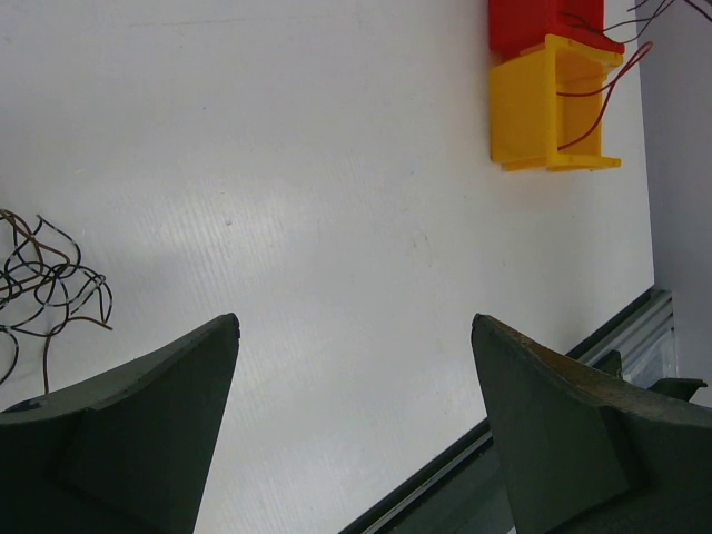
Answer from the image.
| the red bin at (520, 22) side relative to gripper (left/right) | right |
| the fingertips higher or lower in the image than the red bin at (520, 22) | lower |
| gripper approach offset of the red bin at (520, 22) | 0.383m |
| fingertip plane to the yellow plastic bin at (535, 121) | 0.303m |
